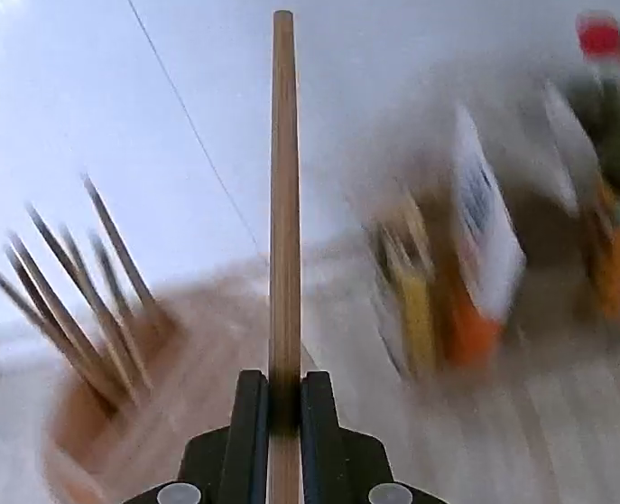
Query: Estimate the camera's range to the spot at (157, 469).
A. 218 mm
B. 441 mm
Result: A
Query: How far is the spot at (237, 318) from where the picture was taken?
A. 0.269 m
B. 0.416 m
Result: A
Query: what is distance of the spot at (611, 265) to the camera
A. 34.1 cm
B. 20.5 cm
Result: A
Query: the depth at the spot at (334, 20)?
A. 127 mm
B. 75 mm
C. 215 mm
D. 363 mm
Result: D
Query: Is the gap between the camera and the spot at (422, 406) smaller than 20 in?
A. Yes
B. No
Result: A
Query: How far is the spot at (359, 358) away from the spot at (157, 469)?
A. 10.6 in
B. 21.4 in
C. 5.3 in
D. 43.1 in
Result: A
